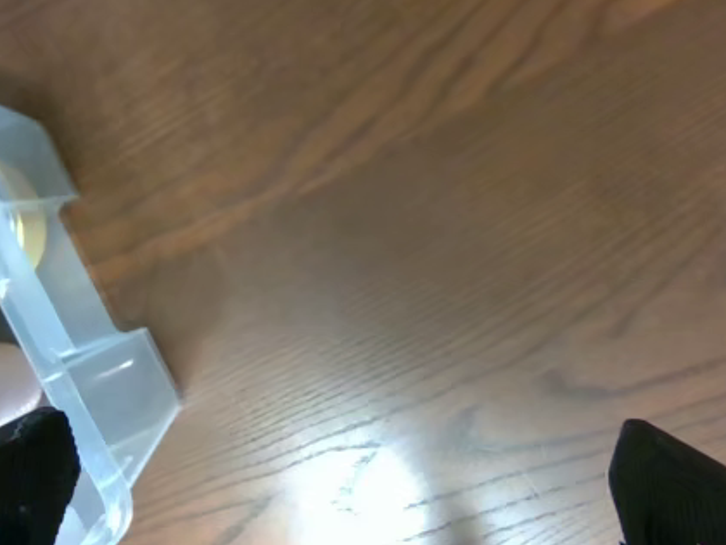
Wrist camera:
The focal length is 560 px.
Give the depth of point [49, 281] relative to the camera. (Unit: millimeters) 343 millimeters.
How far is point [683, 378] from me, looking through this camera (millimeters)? It's 379 millimeters away.
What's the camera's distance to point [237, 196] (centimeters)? Approximately 37.6 centimeters.
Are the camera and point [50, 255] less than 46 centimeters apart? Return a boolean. True
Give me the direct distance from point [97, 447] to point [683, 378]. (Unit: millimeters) Around 357 millimeters, point to point.
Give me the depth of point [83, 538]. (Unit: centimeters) 28.6 centimeters, roughly.
